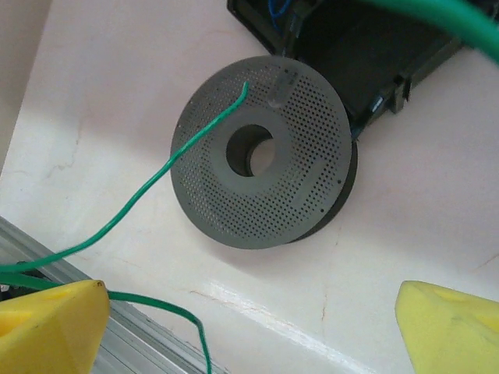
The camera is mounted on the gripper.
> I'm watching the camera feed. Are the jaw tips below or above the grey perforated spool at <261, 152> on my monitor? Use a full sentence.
In the picture, the jaw tips are below the grey perforated spool at <261, 152>.
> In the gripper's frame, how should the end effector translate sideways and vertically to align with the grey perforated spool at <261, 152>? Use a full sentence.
The sideways and vertical offset from the gripper's axis to the grey perforated spool at <261, 152> is 1.3 cm to the right and 6.0 cm down.
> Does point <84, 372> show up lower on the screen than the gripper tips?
Yes.
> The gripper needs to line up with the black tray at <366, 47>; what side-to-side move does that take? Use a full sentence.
Lining my fingers up with the black tray at <366, 47> takes a sideways move of 12.7 cm to the right.
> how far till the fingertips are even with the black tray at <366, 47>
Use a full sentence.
Depth-wise, along the approach, the black tray at <366, 47> lies in front of the fingers by 30.2 cm.
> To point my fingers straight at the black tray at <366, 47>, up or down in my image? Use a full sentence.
Judging by the wrist camera, the tool tip reaches alignment with the black tray at <366, 47> by moving up.
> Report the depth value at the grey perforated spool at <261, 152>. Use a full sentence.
The grey perforated spool at <261, 152> lies at roughly 37.9 cm from the camera.
